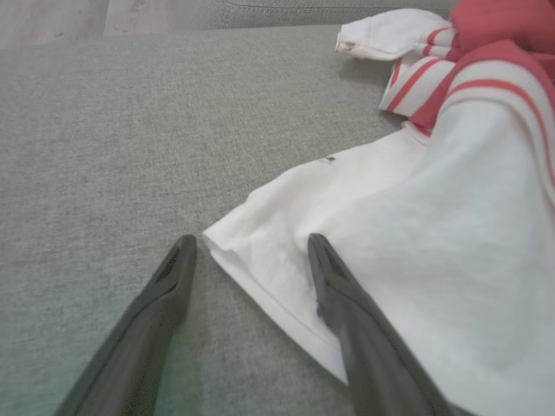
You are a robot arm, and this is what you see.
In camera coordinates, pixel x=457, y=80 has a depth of 4.4in.
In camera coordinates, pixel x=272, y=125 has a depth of 5.7in.
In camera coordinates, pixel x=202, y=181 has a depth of 4.7in.
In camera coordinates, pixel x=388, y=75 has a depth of 7.6in.
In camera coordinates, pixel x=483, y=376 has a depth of 3.1in.
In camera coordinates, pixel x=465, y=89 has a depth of 4.1in.
